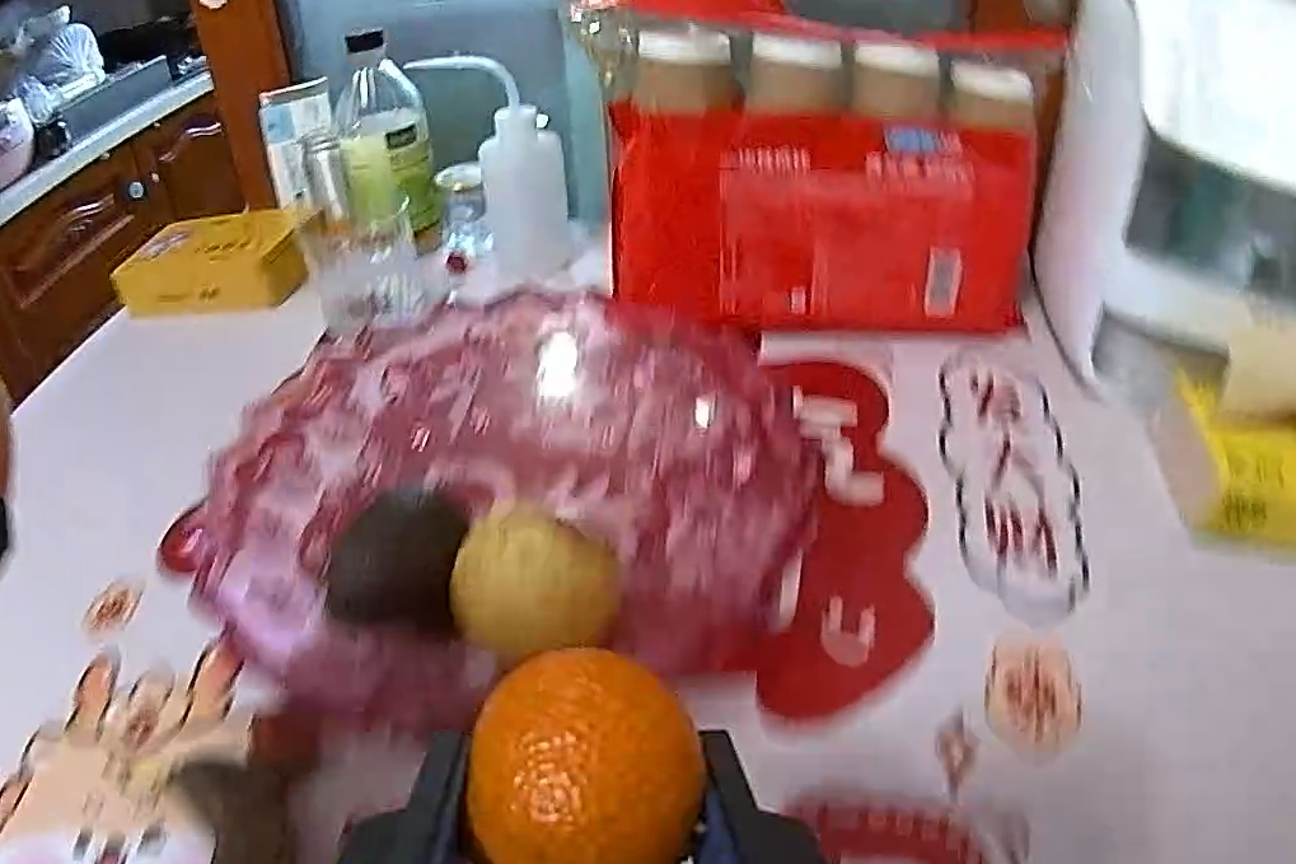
**Pushing the dark round fruit at 393,556 rightward: does that bring it nearer the image centre?**
yes

**With two side-by-side cameras at this spot, which would have the bigger pixel offset between views: the yellowish round fruit at 538,570 or the small orange at 583,780?**
the small orange

**If you slide a sheet of paper down over the printed photo from its top edge, which of the yellowish round fruit at 538,570 or the small orange at 583,780 gets hidden first?**
the yellowish round fruit

**To centre the yellow box at 207,260 in the frame, would a left or right pan of the camera help?**
left

**Using a camera frame where z increases straight out from the lens, is the z value of the small orange at 583,780 smaller than that of the yellowish round fruit at 538,570?**
yes

